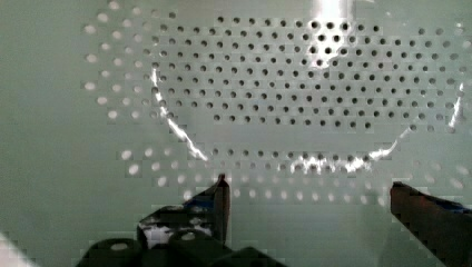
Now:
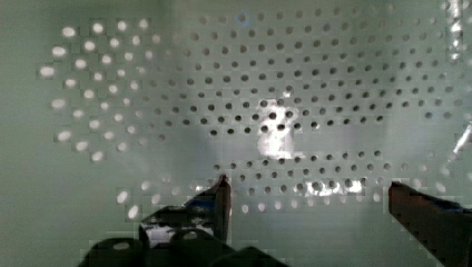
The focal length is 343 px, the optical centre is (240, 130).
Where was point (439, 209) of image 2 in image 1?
on the gripper
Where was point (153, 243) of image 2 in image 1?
on the gripper
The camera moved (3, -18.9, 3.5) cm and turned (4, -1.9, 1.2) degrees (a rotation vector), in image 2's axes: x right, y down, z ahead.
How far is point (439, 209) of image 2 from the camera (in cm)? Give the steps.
Match in image 1: it moves with the camera, so can't triangulate
Depth by eye ~ 13.2 cm
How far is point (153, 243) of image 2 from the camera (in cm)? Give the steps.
Match in image 1: it moves with the camera, so can't triangulate
Depth by eye ~ 10.4 cm
